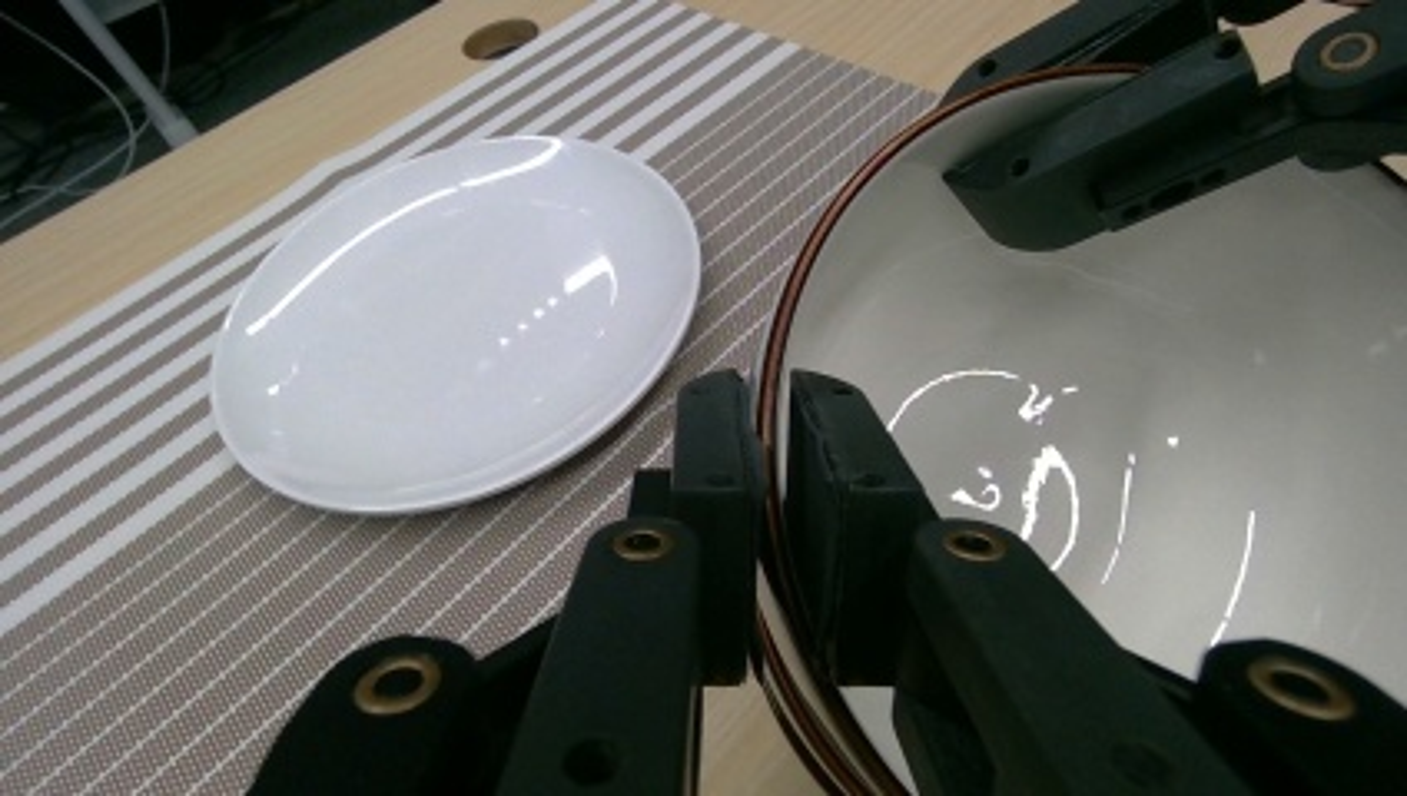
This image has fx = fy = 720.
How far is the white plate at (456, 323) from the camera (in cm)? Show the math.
Actual size ≈ 19.6 cm
Edge pixels: (215, 405), (696, 245)
Size in pixels = √((696 - 215)² + (405 - 245)²) = 507 px
Distance = focal length × actual size / size in pixels = 720 × 19.6 / 507 = 27.8 cm
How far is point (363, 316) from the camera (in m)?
0.305
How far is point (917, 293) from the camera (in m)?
0.119
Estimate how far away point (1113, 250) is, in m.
0.120
